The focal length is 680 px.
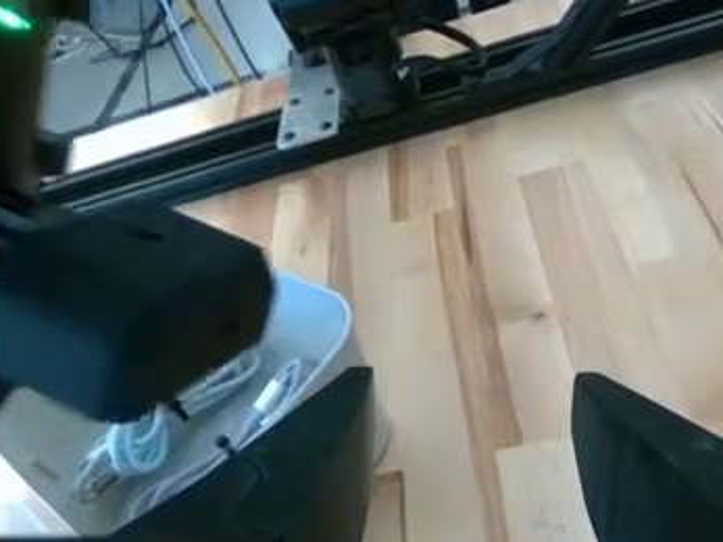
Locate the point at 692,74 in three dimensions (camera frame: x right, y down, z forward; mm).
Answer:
(232, -138, 456)

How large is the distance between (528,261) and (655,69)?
0.21m

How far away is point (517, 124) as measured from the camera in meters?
0.48

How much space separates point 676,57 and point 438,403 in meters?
0.31

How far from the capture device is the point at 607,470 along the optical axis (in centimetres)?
8.8

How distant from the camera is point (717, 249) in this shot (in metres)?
0.34

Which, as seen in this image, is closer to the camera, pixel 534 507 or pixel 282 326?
pixel 534 507

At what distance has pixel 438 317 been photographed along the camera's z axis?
374 millimetres

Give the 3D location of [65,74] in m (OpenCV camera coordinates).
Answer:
(-1.423, -0.952, 3.381)

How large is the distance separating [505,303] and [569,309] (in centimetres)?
3.5

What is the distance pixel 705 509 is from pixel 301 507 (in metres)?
0.04

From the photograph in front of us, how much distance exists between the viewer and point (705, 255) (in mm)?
340

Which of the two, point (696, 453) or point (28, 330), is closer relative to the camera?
point (696, 453)

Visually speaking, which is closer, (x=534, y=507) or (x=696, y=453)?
(x=696, y=453)

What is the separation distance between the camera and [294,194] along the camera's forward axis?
51.6 cm

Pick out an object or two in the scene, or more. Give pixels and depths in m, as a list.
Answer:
- small green light [5,17]: 0.152 m

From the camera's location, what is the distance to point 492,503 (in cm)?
28.5

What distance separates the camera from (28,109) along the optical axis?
0.17 meters
